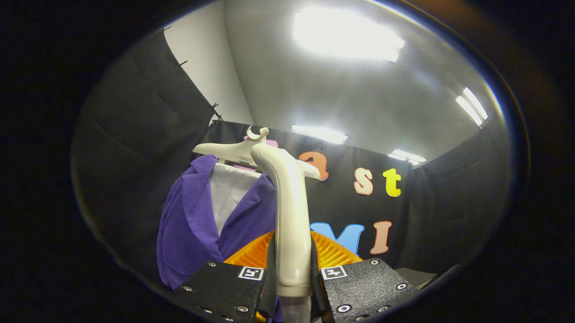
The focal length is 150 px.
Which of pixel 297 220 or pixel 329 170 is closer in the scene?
pixel 297 220

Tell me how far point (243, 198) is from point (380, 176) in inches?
42.37

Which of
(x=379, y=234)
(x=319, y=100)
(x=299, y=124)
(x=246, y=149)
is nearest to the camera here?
(x=246, y=149)

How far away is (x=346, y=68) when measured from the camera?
58.43 inches

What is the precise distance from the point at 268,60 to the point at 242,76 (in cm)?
62.8

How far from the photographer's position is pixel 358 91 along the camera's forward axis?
181.1cm

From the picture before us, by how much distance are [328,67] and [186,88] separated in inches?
71.39

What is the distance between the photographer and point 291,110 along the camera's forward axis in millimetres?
2680

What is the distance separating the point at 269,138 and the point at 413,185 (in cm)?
127.7

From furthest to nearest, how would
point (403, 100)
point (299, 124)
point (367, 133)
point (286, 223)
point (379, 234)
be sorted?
1. point (299, 124)
2. point (367, 133)
3. point (403, 100)
4. point (379, 234)
5. point (286, 223)

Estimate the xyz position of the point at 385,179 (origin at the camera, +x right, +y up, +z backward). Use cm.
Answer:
(73.8, -11.2, -99.7)

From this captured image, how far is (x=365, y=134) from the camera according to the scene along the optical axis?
2.70 meters

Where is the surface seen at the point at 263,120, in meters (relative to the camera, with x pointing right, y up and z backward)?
(-0.665, 1.252, -3.189)

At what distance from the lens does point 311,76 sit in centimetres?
180.6

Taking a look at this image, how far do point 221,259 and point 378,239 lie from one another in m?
0.98

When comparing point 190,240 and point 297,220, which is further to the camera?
point 190,240

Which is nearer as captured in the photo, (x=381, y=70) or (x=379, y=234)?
(x=379, y=234)

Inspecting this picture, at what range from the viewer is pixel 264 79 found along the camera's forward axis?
204.1 centimetres

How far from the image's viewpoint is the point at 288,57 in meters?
1.53

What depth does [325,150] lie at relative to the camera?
107.9 centimetres

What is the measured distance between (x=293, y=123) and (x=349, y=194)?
2521 mm

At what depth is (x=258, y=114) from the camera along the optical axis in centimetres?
304.0

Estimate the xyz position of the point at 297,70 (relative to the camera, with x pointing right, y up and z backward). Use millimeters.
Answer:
(86, 1671, -1760)
